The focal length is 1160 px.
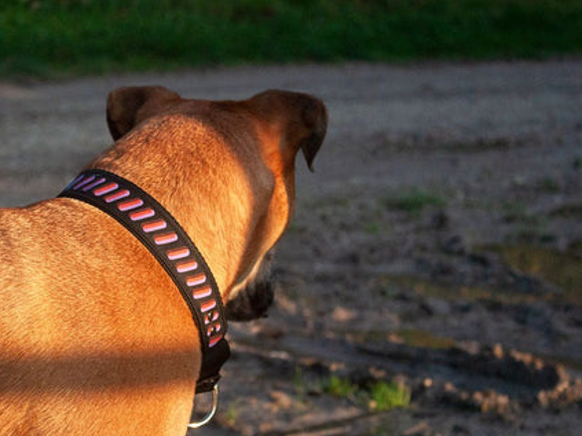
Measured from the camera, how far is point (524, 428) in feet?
17.1

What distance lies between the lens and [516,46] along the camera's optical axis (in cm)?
1792

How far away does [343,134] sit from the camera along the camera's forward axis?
37.8 feet

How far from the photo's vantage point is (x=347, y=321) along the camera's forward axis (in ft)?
21.3

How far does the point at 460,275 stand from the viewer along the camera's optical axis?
7.33m

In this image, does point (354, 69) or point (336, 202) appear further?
point (354, 69)

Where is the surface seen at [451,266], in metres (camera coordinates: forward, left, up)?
(7.47, -1.02, -0.31)

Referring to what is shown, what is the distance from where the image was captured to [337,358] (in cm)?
595

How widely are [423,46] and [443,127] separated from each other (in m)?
5.49

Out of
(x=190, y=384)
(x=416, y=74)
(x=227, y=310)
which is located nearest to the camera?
(x=190, y=384)

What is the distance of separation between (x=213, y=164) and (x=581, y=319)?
4.00m

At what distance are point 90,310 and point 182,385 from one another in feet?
1.01

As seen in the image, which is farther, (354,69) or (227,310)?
(354,69)

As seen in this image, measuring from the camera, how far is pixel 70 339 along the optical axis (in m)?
2.70

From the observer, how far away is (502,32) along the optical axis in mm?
18623

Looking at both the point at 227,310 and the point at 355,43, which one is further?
the point at 355,43

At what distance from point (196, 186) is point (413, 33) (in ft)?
49.5

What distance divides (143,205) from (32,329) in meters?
0.45

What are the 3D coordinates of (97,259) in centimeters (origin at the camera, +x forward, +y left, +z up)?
(283, 48, -10)

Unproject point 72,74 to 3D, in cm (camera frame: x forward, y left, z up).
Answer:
(1380, 262, 171)

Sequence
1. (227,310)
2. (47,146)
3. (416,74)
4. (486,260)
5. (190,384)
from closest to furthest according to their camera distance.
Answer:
(190,384)
(227,310)
(486,260)
(47,146)
(416,74)

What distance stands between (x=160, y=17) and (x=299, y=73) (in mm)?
2704

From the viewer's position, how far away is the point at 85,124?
36.9ft
